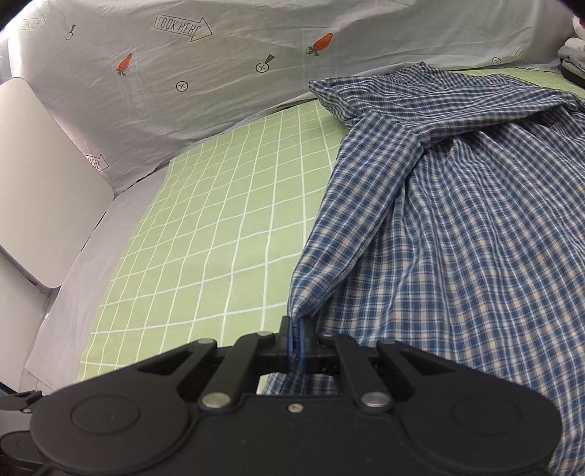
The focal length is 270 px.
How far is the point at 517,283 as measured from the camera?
0.472ft

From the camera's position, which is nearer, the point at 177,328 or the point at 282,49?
the point at 177,328

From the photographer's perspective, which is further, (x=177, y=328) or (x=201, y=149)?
(x=201, y=149)

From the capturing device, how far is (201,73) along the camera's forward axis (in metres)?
0.478

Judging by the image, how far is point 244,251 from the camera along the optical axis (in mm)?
282

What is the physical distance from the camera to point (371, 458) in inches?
1.51

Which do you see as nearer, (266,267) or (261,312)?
(261,312)

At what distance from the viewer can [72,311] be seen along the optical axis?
35.6cm

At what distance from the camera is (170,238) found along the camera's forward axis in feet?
1.177

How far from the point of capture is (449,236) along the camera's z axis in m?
0.195

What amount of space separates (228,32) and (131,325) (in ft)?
1.852

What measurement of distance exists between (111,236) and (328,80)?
1.681 feet

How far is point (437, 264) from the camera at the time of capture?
7.02 inches

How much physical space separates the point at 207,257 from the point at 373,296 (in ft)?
0.633

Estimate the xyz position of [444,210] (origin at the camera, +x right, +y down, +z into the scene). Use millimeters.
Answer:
(126, -38, 211)

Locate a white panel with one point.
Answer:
(40, 190)

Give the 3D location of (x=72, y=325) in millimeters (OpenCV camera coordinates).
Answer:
(-380, 120, 328)

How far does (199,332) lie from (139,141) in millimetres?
622
